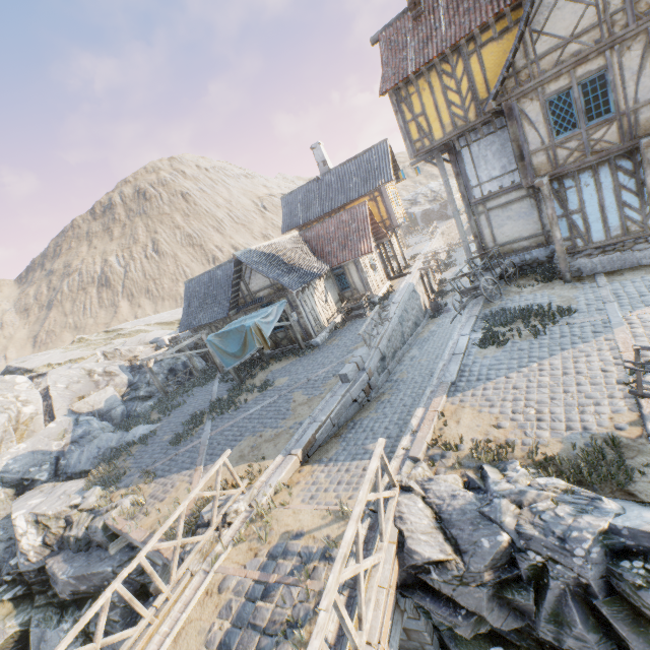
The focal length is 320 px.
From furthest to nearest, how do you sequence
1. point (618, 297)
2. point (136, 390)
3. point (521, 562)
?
point (136, 390) → point (618, 297) → point (521, 562)

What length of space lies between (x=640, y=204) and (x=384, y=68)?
38.6 feet

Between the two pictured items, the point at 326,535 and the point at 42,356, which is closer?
the point at 326,535

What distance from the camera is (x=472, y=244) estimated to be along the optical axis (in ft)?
143

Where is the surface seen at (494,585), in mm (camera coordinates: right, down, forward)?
(2595, 3998, 4988)

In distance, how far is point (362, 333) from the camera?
45.2 ft

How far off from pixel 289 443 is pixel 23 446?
15.1 metres

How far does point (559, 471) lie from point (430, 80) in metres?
15.2

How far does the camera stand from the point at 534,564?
191 inches

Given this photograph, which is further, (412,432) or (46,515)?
(46,515)

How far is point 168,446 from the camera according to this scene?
13875mm

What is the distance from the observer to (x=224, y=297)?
830 inches

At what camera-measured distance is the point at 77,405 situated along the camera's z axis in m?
20.2

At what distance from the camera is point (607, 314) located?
30.8 ft

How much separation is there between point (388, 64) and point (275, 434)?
1670cm

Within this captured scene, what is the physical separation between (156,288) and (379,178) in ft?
206

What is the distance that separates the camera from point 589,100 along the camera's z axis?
33.8ft

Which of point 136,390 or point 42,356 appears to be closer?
point 136,390

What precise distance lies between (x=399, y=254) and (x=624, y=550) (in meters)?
34.9

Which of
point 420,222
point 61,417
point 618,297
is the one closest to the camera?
point 618,297

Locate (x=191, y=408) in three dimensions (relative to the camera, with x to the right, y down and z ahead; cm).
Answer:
(-710, 445, 1727)

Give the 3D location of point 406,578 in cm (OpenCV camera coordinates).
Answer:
(140, 434, 557)

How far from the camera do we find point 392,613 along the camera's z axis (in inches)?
215
